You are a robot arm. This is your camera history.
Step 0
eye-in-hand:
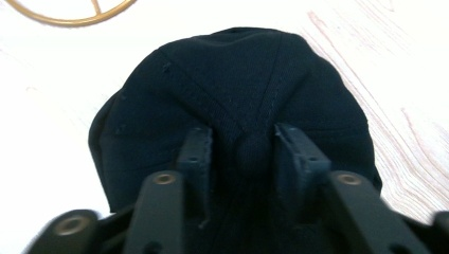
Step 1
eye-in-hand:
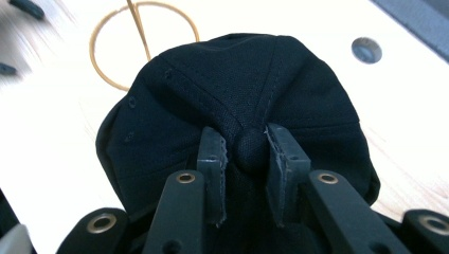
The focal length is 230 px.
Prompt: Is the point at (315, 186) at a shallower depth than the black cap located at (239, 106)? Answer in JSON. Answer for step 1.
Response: {"estimate": true}

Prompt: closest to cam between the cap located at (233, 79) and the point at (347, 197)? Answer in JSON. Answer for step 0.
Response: {"estimate": "point at (347, 197)"}

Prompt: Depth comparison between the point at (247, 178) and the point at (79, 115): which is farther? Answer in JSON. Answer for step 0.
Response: {"estimate": "point at (79, 115)"}

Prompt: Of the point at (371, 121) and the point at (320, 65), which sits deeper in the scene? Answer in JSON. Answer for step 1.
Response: {"estimate": "point at (371, 121)"}

